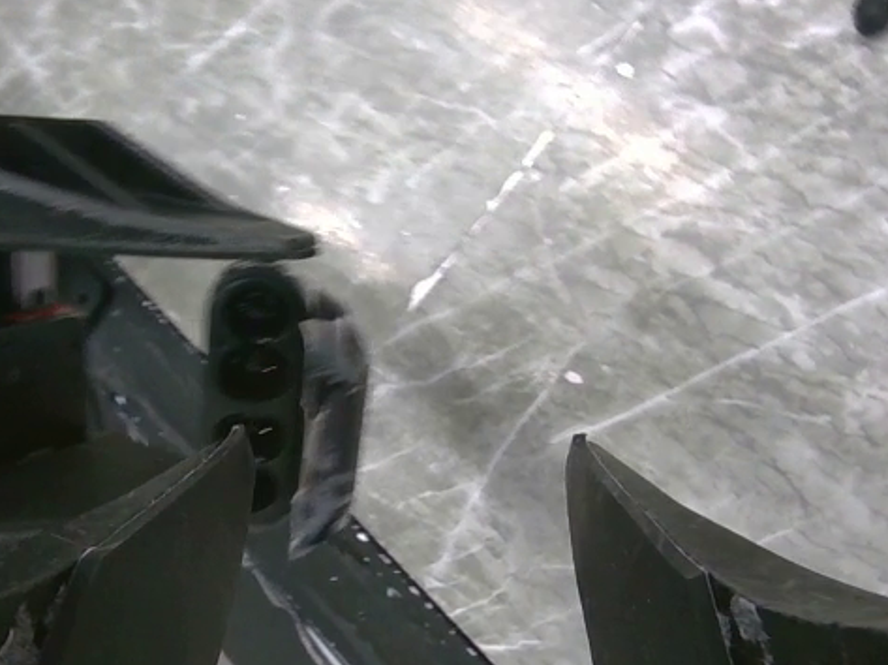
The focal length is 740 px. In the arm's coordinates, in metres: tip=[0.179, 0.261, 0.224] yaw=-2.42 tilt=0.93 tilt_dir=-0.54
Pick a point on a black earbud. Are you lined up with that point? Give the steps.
Black earbud: pixel (875, 2)
Where the gripper would land if lowered straight down: (599, 401)
Error right in the picture: about 0.111 m
Error up in the picture: about 0.163 m
Picture right, in the arm's axes = (cos(yaw), sin(yaw)) = (cos(-2.42), sin(-2.42)) = (-0.751, -0.661)
Picture up, in the arm's axes = (-sin(yaw), cos(yaw)) = (0.661, -0.751)
Move = error right * picture right + error up * picture up = 0.111 * (-0.751, -0.661) + 0.163 * (0.661, -0.751) = (0.024, -0.196) m
New position = tip + move = (0.179, 0.261) + (0.024, -0.196) = (0.203, 0.065) m
Length of the move = sqrt(0.024^2 + (-0.196)^2) = 0.197 m
Lined up (within 0.02 m)? 0.197 >= 0.02, so no
